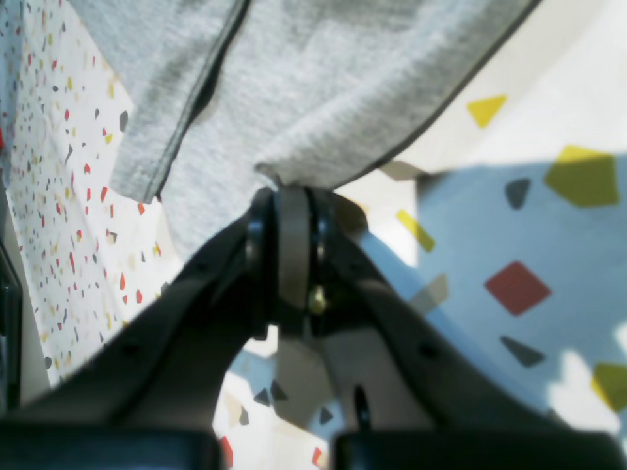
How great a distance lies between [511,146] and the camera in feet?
0.29

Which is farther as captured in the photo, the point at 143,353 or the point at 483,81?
the point at 483,81

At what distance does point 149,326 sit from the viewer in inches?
2.59

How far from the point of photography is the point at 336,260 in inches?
3.48

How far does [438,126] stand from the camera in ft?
0.32

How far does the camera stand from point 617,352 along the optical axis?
7.8cm

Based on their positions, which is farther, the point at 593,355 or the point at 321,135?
the point at 321,135

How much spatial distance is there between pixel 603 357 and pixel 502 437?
0.176 ft

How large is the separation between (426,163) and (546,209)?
0.03m

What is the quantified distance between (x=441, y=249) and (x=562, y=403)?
4.3cm

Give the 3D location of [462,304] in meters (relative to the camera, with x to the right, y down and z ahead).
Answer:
(0.038, 0.018, 0.095)

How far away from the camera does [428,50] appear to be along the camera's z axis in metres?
0.09

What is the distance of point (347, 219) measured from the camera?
11.3 centimetres

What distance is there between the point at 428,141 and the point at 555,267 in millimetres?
43

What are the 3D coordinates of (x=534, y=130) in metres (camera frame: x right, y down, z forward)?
(0.050, -0.024, 0.085)

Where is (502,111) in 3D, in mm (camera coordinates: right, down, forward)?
(45, -29, 88)

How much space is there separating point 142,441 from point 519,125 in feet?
0.31

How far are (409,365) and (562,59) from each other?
0.07 m

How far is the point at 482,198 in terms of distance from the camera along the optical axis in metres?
0.09

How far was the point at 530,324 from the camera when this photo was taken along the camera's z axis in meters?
0.09
